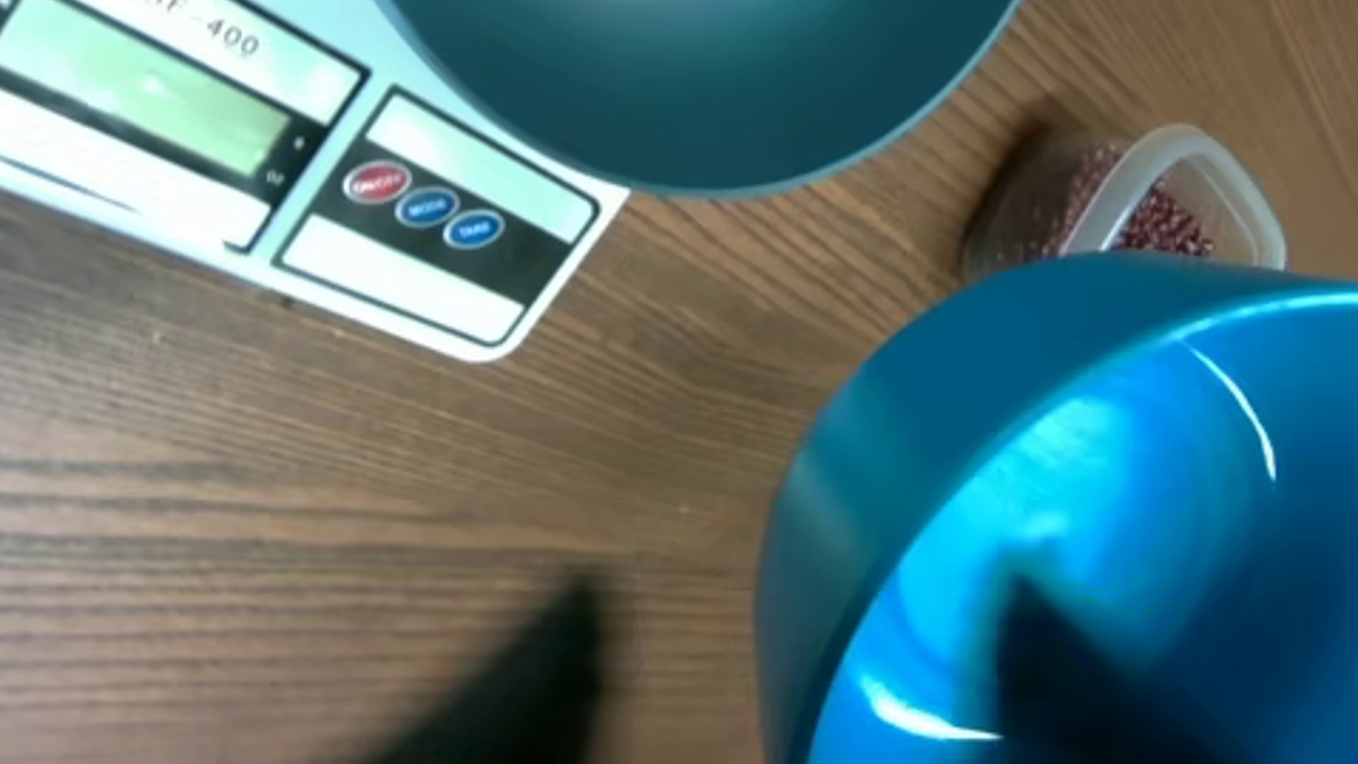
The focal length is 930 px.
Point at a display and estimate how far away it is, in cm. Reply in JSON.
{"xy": [61, 46], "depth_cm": 18.7}
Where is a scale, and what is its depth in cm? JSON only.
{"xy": [174, 83], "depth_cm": 20.0}
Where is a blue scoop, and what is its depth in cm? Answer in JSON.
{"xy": [1348, 512], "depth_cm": 11.3}
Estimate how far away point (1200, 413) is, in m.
0.116
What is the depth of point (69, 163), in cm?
19.7
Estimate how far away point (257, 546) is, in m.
0.272
